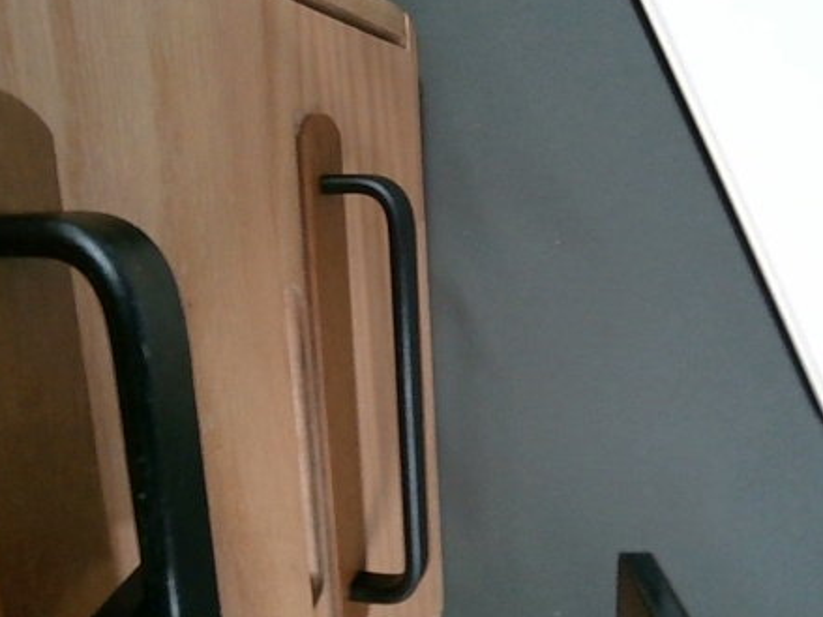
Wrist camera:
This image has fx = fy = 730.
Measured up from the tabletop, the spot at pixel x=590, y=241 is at 0 centimetres.
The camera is 38 centimetres above the tabletop.
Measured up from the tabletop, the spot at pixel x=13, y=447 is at 28 centimetres.
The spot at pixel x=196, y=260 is 21 centimetres above the tabletop.
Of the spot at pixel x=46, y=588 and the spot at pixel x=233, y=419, the spot at pixel x=233, y=419 is lower.
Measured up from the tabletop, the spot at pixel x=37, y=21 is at 26 centimetres.
